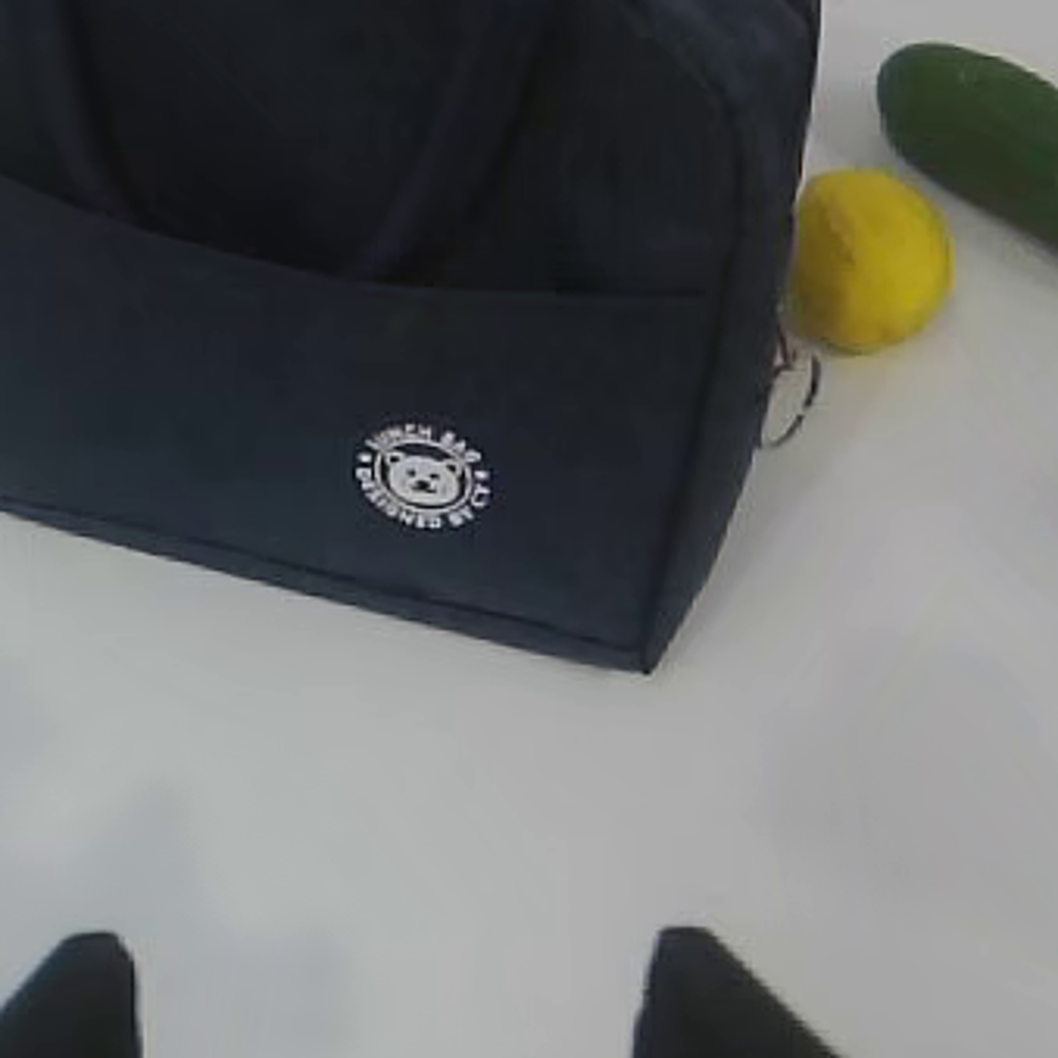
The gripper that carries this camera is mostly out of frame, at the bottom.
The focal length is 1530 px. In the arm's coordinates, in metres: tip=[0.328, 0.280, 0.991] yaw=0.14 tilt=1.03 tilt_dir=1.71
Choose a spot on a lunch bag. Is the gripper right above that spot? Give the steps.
Lunch bag: at (326, 251)
Going straight down, the gripper lands: below the picture
Error right in the picture ≈ -0.011 m
Error up in the picture ≈ 0.237 m
Picture right, in the arm's axes = (cos(yaw), sin(yaw)) = (cos(0.14), sin(0.14)) = (0.990, 0.140)
Picture up, in the arm's axes = (-sin(yaw), cos(yaw)) = (-0.140, 0.990)
Move = error right · picture right + error up · picture up = -0.011 · (0.990, 0.140) + 0.237 · (-0.140, 0.990) = (-0.044, 0.233) m
Goal = tip + move = (0.328, 0.280) + (-0.044, 0.233) = (0.284, 0.513) m
Distance to move = √((-0.044)² + 0.233²) = 0.237 m
Lined up (within 0.02 m)? 0.237 ≥ 0.02, so no
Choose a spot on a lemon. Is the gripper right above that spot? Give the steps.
Lemon: at (869, 257)
Going straight down, the gripper lands: below the picture
Error right in the picture ≈ 0.156 m
Error up in the picture ≈ 0.344 m
Picture right, in the arm's axes = (cos(yaw), sin(yaw)) = (cos(0.14), sin(0.14)) = (0.990, 0.140)
Picture up, in the arm's axes = (-sin(yaw), cos(yaw)) = (-0.140, 0.990)
Move = error right · picture right + error up · picture up = 0.156 · (0.990, 0.140) + 0.344 · (-0.140, 0.990) = (0.106, 0.362) m
Goal = tip + move = (0.328, 0.280) + (0.106, 0.362) = (0.434, 0.642) m
Distance to move = √(0.106² + 0.362²) = 0.377 m
Lined up (within 0.02 m)? 0.377 ≥ 0.02, so no
